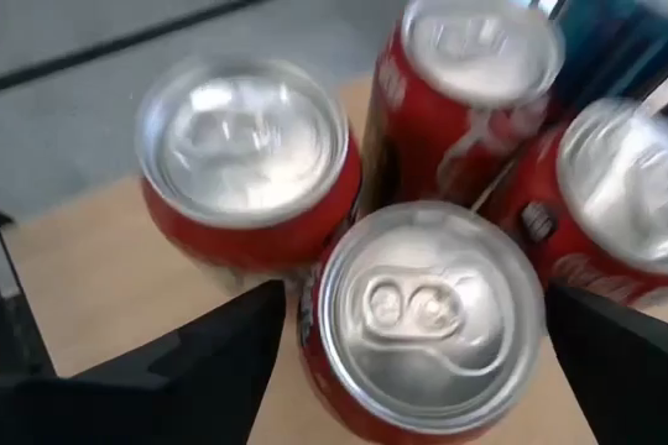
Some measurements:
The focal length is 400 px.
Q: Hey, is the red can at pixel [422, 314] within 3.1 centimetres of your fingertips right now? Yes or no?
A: Yes.
